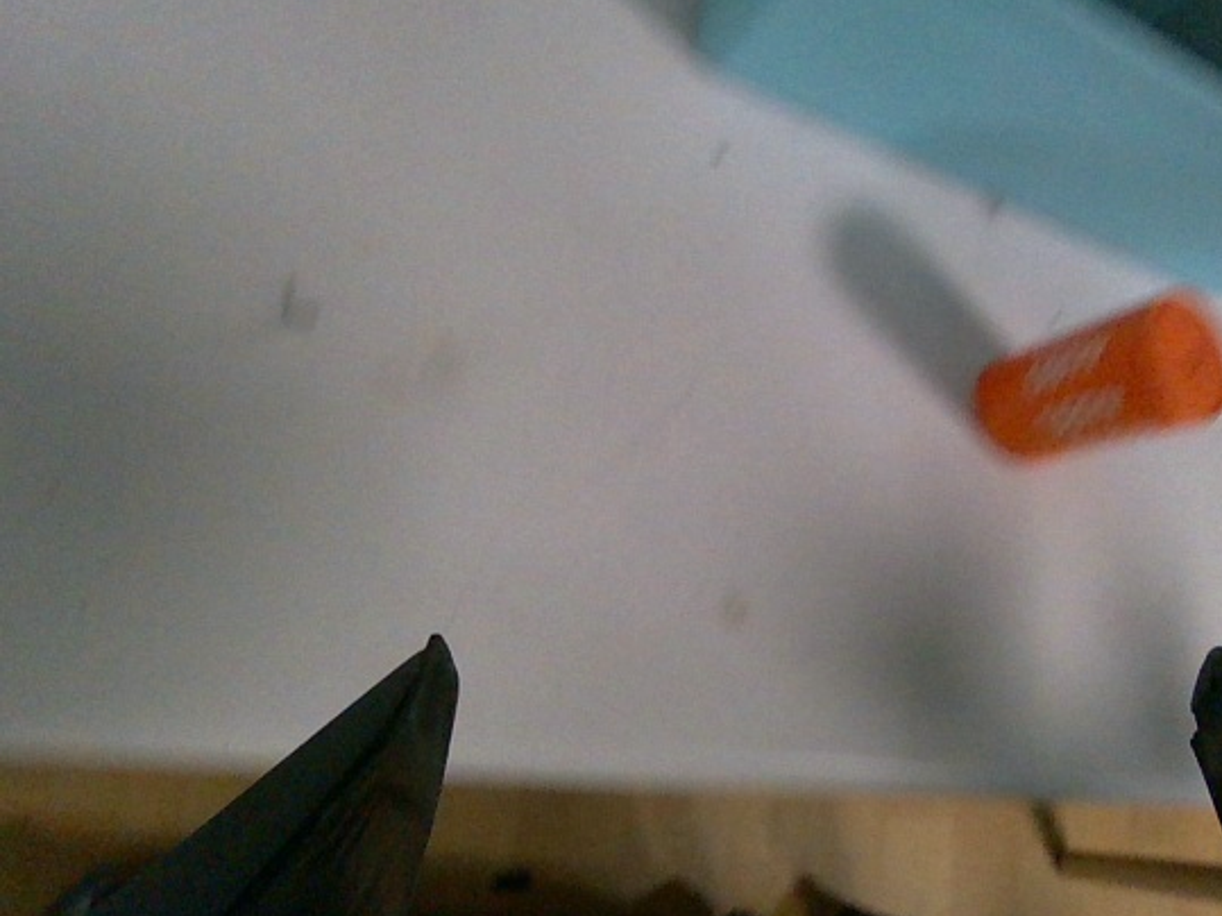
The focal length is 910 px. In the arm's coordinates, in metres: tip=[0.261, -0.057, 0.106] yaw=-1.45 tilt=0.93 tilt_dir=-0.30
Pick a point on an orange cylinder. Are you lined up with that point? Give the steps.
Orange cylinder: at (1105, 375)
Spot straight below the gripper: (446, 705)
Error right in the image ≈ 0.191 m
Error up in the image ≈ 0.113 m
Image right, in the arm's axes = (cos(yaw), sin(yaw)) = (cos(-1.45), sin(-1.45)) = (0.121, -0.993)
Image up, in the arm's axes = (-sin(yaw), cos(yaw)) = (0.993, 0.121)
Move = error right × image right + error up × image up = 0.191 × (0.121, -0.993) + 0.113 × (0.993, 0.121) = (0.135, -0.176) m
Goal = tip + move = (0.261, -0.057) + (0.135, -0.176) = (0.396, -0.233) m
Distance to move = √(0.135² + (-0.176)²) = 0.222 m
Lined up (within 0.02 m)? 0.222 ≥ 0.02, so no
